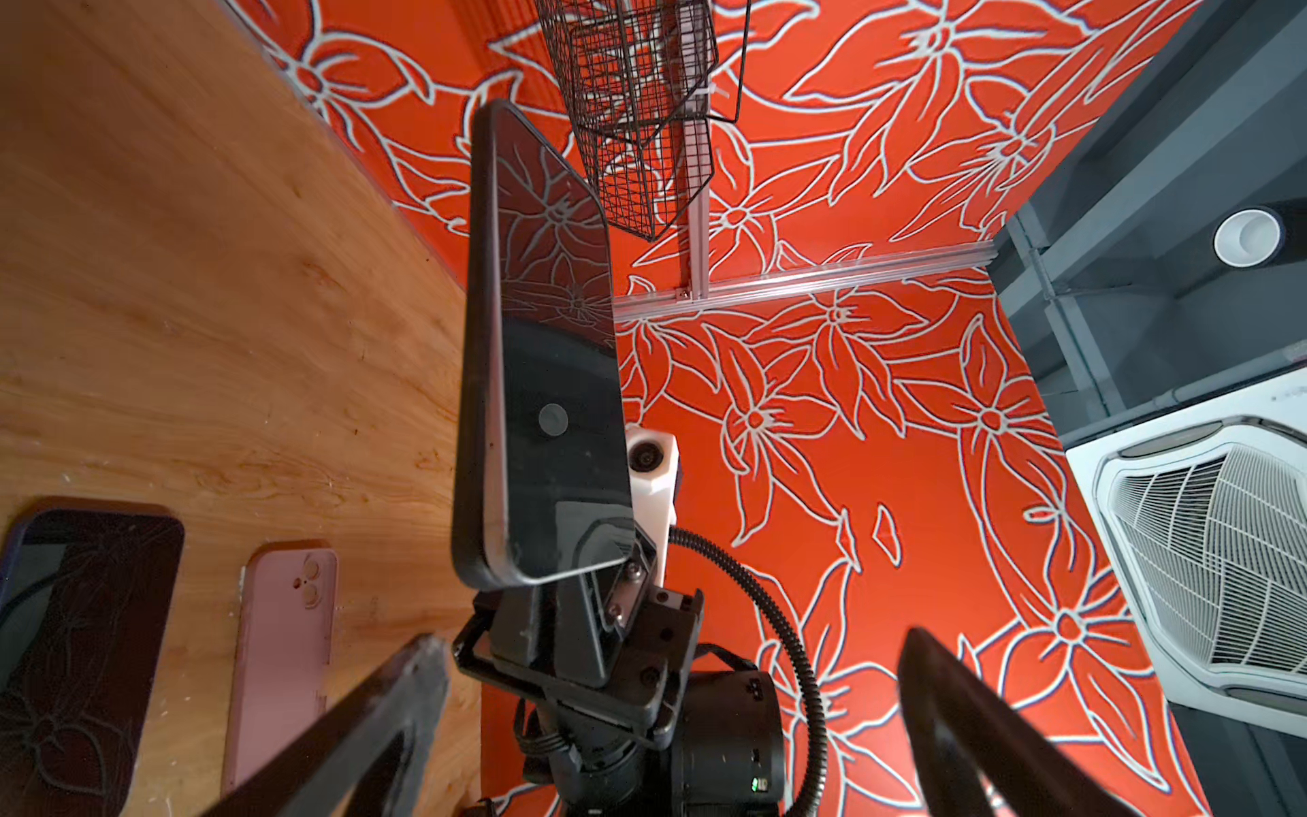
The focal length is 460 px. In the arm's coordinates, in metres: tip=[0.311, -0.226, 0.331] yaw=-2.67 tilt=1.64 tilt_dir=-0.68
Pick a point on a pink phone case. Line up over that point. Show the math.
Pink phone case: at (288, 600)
Going straight down, the gripper lands: left of the image
Error right in the image ≈ 0.058 m
Error up in the image ≈ 0.255 m
Image right, in the arm's axes = (cos(yaw), sin(yaw)) = (cos(-2.67), sin(-2.67)) = (-0.891, -0.454)
Image up, in the arm's axes = (-sin(yaw), cos(yaw)) = (0.454, -0.891)
Move = error right · image right + error up · image up = 0.058 · (-0.891, -0.454) + 0.255 · (0.454, -0.891) = (0.064, -0.254) m
Goal = tip + move = (0.311, -0.226) + (0.064, -0.254) = (0.375, -0.480) m
Distance to move = √(0.064² + (-0.254)²) = 0.262 m
Lined up to begin with (within 0.02 m)? 0.262 ≥ 0.02, so no
